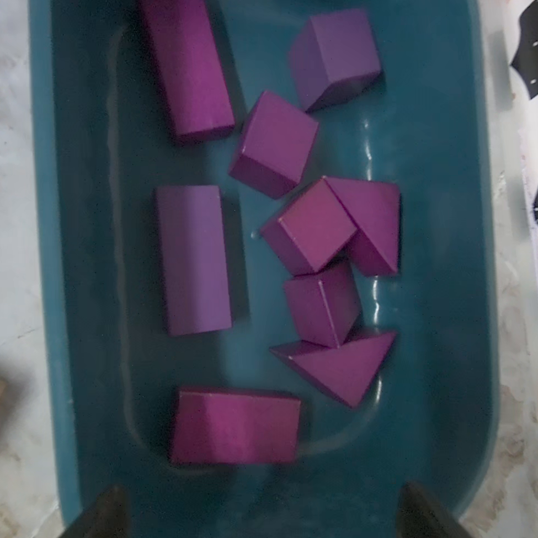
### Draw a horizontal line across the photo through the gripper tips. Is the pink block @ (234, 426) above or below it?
above

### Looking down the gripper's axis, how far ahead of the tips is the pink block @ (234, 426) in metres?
approximately 0.062 meters

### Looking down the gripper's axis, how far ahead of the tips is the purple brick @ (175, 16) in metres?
approximately 0.130 meters

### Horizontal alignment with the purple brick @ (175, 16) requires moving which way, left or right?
left

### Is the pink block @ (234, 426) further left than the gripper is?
yes

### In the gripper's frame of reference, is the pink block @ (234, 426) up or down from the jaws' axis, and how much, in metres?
0.038 meters down

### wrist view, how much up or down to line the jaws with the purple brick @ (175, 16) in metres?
0.115 meters up

